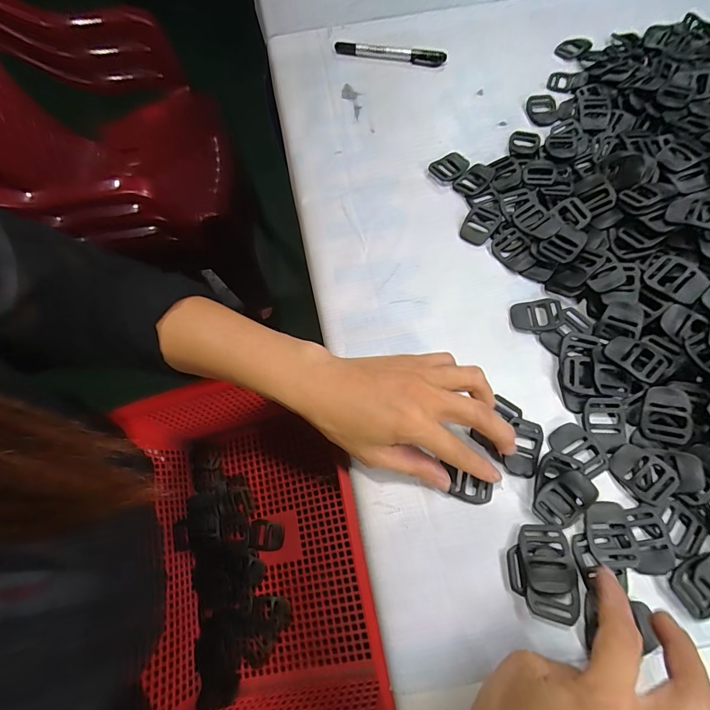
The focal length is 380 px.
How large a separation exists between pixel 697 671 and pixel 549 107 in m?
0.478

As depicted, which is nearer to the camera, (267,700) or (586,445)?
(586,445)

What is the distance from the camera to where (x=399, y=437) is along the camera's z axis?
0.758 feet

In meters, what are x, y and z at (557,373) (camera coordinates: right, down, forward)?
(0.158, 0.014, 0.301)

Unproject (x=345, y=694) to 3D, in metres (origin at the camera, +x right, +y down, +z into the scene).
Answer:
(-0.009, 0.286, 0.327)

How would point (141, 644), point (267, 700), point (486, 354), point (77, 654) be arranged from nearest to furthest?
point (77, 654) → point (141, 644) → point (486, 354) → point (267, 700)

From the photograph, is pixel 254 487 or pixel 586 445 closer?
pixel 586 445

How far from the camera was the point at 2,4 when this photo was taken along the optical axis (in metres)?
0.707

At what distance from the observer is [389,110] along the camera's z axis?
16.86 inches

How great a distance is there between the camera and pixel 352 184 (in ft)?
1.255

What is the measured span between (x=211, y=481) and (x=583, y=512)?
36.1 centimetres

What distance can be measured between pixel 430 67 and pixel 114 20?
29.32 inches

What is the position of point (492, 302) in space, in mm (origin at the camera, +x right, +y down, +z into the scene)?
(116, -45, 325)

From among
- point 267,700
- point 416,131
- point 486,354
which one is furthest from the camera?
point 416,131

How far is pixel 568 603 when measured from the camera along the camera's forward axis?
0.779ft

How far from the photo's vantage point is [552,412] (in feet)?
0.954

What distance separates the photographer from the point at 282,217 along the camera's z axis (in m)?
1.310

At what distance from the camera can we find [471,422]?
24.2 cm

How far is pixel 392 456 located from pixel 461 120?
368mm

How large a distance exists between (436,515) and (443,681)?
0.092 meters

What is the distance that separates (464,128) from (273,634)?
21.62 inches

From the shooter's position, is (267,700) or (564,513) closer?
(564,513)

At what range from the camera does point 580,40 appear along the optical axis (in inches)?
17.80
